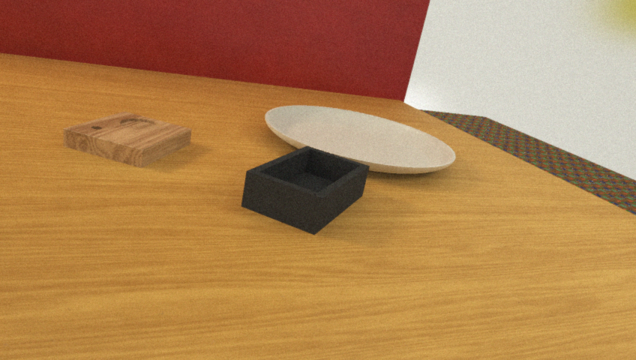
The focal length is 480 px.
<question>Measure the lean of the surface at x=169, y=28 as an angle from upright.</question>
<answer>about 0 degrees</answer>
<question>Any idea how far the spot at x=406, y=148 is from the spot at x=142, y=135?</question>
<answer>about 36.7 cm</answer>
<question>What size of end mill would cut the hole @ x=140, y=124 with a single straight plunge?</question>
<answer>about 4.2 cm</answer>
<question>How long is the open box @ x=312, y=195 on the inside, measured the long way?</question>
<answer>about 10.2 cm</answer>
